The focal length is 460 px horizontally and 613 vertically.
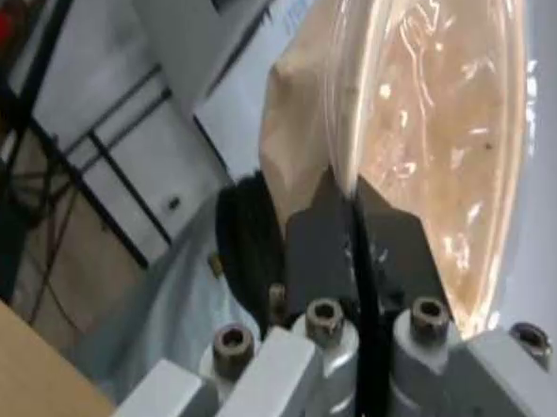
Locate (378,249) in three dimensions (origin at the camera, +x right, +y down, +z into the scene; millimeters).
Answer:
(26, 8, 117)

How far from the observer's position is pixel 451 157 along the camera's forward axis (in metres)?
0.191

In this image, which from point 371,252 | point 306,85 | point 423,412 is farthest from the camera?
point 306,85

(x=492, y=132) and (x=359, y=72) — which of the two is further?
(x=492, y=132)

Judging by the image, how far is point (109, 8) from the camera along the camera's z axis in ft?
8.442

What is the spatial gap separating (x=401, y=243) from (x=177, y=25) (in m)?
1.607

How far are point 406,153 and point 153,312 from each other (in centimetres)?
110.0

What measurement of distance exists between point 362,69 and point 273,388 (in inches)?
3.30

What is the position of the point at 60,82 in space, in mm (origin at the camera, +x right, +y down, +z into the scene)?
(-1219, -532, 2639)

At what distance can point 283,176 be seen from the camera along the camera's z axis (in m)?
0.177

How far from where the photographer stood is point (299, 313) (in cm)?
10.3

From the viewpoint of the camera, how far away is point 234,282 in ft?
3.833

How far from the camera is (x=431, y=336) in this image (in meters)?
0.095

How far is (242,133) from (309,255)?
2.572m

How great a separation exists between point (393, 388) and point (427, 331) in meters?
0.012

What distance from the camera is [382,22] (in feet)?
0.453

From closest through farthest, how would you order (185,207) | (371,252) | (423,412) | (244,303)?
(423,412) < (371,252) < (244,303) < (185,207)

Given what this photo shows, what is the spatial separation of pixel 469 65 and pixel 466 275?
0.220 ft

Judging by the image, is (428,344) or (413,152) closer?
(428,344)

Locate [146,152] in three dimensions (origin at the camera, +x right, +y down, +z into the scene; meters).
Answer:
(-0.791, -0.255, 2.820)

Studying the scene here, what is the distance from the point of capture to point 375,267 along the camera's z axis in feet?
0.366

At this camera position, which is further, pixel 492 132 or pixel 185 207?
pixel 185 207

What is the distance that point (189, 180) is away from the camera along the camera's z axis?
9.559ft
